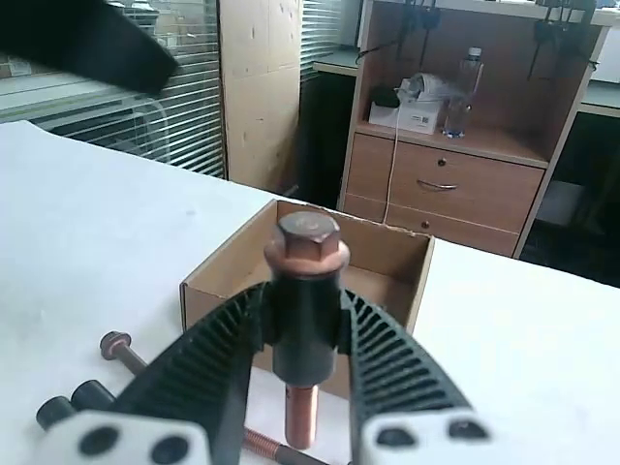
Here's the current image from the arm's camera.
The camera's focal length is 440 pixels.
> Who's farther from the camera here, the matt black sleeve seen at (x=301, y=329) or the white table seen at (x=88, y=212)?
The white table.
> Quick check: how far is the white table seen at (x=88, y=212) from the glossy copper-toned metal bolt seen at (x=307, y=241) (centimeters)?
41.3 centimetres.
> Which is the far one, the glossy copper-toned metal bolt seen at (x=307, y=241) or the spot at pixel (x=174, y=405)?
The glossy copper-toned metal bolt seen at (x=307, y=241).
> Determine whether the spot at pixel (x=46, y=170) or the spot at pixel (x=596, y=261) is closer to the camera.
The spot at pixel (x=46, y=170).
